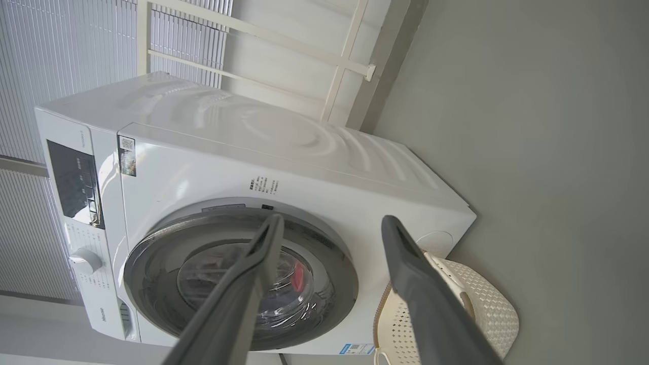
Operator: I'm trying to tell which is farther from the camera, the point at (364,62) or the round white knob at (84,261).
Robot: The point at (364,62) is further.
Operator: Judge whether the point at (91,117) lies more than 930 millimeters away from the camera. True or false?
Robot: false
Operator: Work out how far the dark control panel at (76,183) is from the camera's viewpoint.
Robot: Depth: 406 millimeters.
